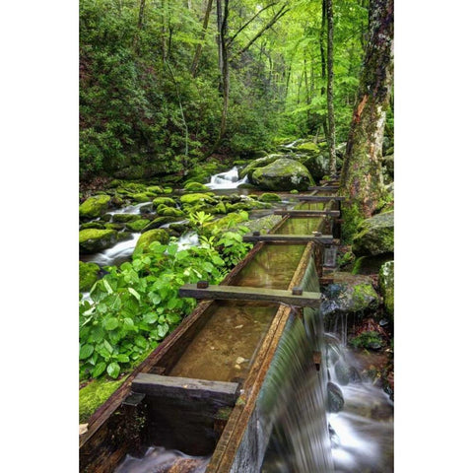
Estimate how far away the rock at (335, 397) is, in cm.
445.9
